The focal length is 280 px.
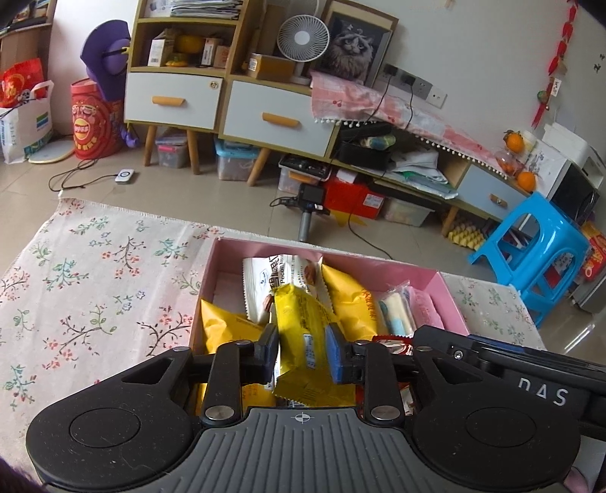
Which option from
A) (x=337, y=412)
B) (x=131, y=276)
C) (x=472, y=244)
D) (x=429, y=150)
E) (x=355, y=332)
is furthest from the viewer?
(x=472, y=244)

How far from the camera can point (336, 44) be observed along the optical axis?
2.745 ft

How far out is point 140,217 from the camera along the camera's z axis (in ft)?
0.98

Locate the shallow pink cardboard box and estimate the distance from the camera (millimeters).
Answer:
(264, 247), 263 millimeters

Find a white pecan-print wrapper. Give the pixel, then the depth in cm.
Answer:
(264, 280), 23.1 cm

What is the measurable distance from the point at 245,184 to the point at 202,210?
23.8 cm

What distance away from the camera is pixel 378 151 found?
2.913 feet

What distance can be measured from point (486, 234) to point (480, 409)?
1465mm

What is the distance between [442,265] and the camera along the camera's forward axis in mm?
1020

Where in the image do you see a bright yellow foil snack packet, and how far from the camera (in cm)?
(303, 341), 13.2 cm

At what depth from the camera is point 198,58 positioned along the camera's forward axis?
0.78 m

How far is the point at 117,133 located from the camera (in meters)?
0.90

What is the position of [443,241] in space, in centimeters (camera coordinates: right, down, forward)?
(62.0, -9.4, 115.3)

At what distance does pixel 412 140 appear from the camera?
93.8 cm

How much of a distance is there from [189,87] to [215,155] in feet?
1.07

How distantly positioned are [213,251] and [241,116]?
2.462 feet

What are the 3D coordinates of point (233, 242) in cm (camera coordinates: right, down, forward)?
(-6.5, -1.8, 25.4)

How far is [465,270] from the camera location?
3.437 feet

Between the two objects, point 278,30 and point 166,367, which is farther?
point 278,30

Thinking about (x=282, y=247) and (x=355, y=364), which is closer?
(x=355, y=364)
